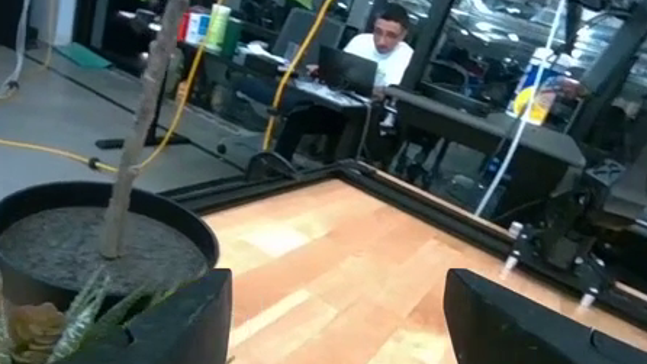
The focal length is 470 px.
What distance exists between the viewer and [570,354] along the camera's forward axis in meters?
0.067

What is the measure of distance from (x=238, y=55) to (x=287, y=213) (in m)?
1.660

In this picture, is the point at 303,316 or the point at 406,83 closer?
the point at 303,316

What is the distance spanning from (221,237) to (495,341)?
41.8 cm

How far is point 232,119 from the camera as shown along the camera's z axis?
333.3 cm

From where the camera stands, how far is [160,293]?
0.217 m

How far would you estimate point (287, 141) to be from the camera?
2.240m

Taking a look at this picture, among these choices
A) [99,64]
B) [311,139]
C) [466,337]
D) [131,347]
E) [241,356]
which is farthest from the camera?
[99,64]

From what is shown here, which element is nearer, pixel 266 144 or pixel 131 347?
pixel 131 347

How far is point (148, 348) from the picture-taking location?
0.064 m

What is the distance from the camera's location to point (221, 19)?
199.1 centimetres

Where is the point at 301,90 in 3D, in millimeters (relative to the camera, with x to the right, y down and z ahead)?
(-95, -367, 1918)

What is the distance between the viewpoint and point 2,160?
6.001ft

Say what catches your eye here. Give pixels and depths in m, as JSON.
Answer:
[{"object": "person", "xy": [380, 50], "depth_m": 2.213}]

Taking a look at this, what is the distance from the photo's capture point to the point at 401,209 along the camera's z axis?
75.8 cm

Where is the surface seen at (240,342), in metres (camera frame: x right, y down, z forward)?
(-0.063, 0.121, 0.342)

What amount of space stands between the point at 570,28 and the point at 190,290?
1236mm

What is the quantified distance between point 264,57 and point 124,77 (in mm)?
1869
